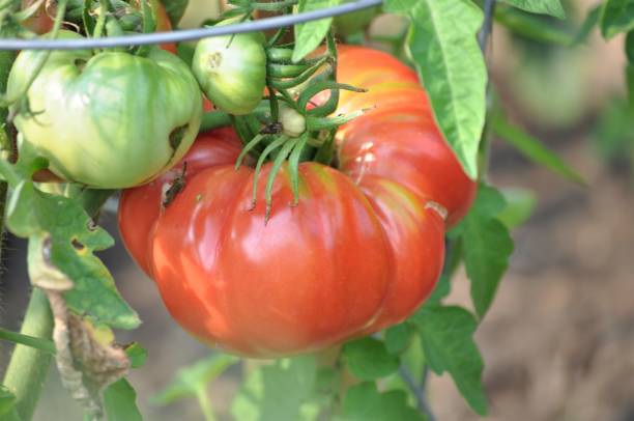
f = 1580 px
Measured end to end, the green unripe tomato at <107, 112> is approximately 6.2 centimetres.
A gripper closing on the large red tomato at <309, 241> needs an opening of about 11.7 centimetres.
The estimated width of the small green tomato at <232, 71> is 2.4 centimetres.
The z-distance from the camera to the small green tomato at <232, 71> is 52.9 centimetres.
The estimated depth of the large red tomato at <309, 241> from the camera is 55.7 centimetres.
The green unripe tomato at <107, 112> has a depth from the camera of 51.0 centimetres.
